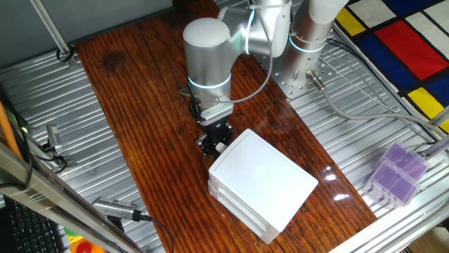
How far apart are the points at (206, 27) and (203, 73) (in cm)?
11.0
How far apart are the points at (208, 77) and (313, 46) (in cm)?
50.4
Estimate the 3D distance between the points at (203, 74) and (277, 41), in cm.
18.0
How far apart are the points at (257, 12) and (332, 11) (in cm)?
33.3
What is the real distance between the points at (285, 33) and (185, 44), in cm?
22.3
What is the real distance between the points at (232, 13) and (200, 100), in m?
0.21
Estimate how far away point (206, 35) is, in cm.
62.4
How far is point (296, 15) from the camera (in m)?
1.02
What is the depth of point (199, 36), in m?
0.63
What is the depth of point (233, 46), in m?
0.70
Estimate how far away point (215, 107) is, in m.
0.77
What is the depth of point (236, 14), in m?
0.71
